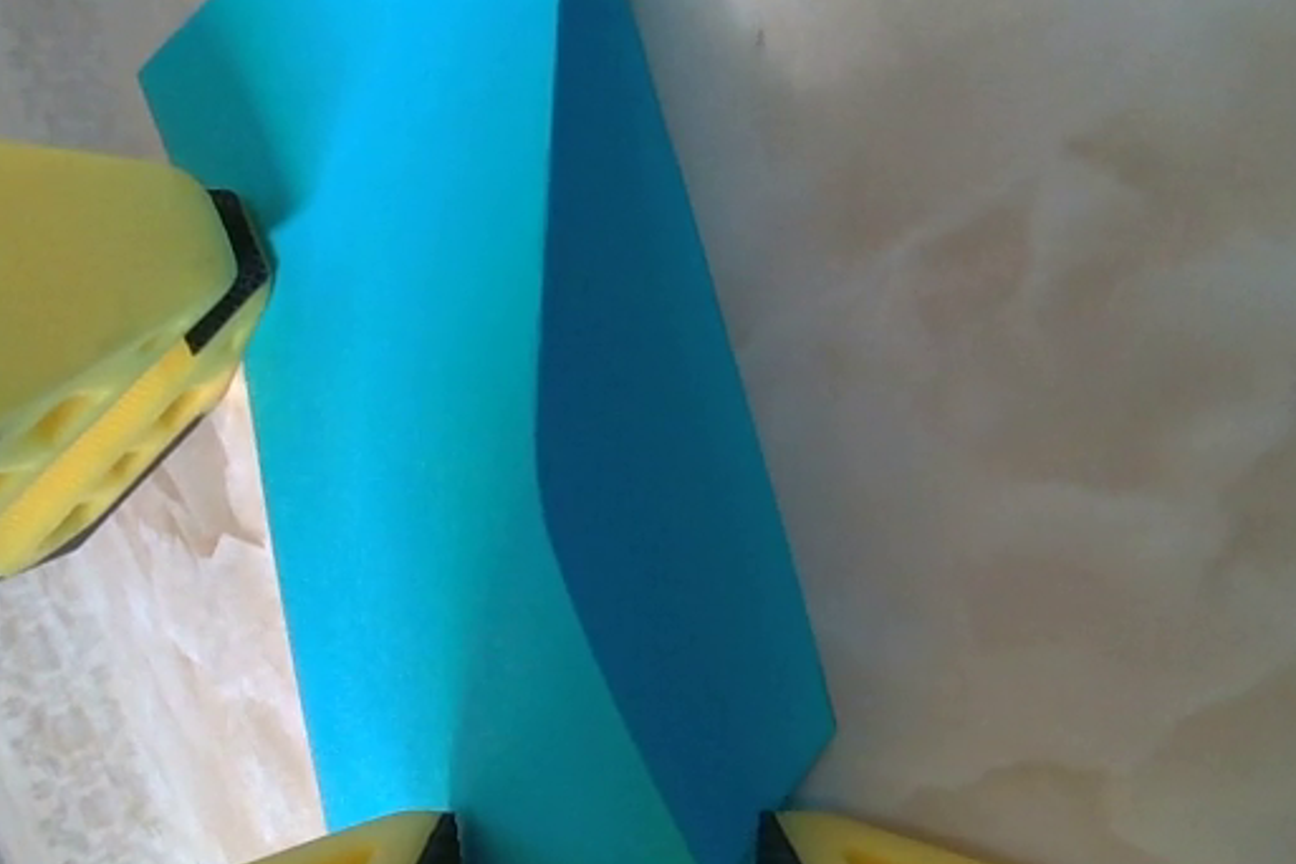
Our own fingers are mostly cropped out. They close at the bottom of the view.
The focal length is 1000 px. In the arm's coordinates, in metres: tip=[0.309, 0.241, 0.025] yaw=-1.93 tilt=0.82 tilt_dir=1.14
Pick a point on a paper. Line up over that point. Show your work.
Paper: at (549, 637)
Spot straight below the gripper: (647, 833)
Error right in the image ≈ -0.015 m
Error up in the image ≈ 0.016 m
Image right, in the arm's axes = (cos(yaw), sin(yaw)) = (cos(-1.93), sin(-1.93)) = (-0.352, -0.936)
Image up, in the arm's axes = (-sin(yaw), cos(yaw)) = (0.936, -0.352)
Move = error right × image right + error up × image up = -0.015 × (-0.352, -0.936) + 0.016 × (0.936, -0.352) = (0.020, 0.008) m
Goal = tip + move = (0.309, 0.241) + (0.020, 0.008) = (0.329, 0.249) m
Distance to move = √(0.020² + 0.008²) = 0.022 m
Lined up before the move (within 0.02 m)? 0.022 ≥ 0.02, so no
